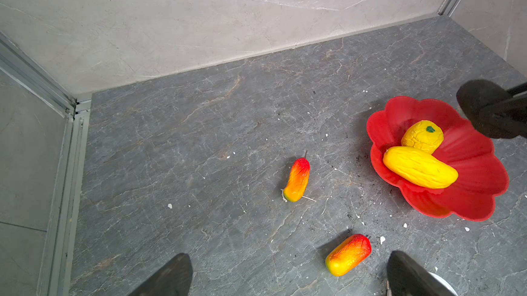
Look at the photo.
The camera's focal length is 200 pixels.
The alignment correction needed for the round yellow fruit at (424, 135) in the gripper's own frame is 26 centimetres right and 6 centimetres down.
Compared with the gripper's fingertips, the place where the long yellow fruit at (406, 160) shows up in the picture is higher.
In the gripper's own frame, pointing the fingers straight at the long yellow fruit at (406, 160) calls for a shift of 22 centimetres right and 10 centimetres down.
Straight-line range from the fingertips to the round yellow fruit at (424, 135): 40 centimetres.
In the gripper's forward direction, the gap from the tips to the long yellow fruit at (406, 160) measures 27 centimetres.
